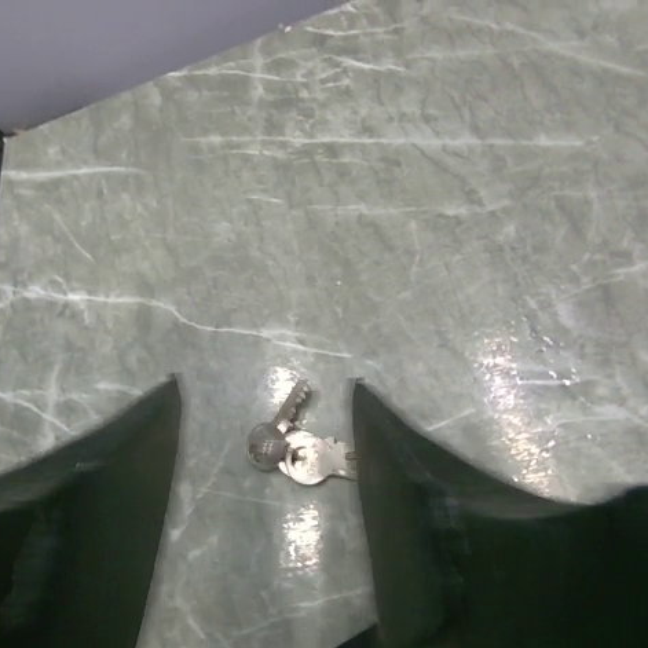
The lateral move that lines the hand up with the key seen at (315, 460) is 18 mm right.
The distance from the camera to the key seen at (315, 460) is 213 mm.
